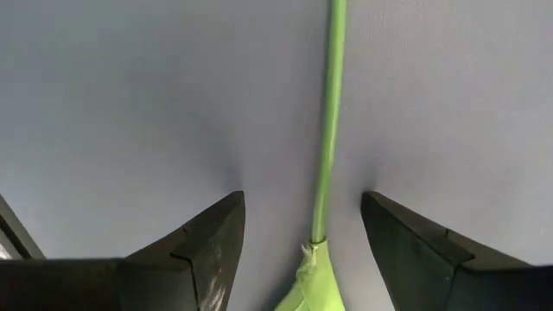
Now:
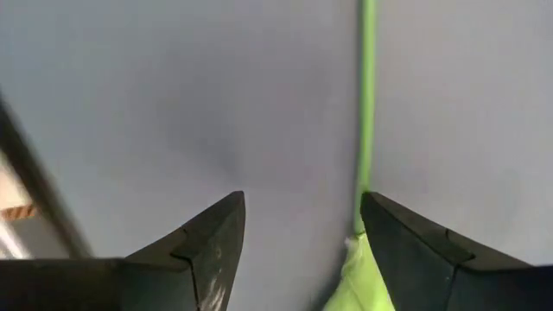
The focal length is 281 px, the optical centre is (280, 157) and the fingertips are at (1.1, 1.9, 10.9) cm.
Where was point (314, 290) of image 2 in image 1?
[269, 291]
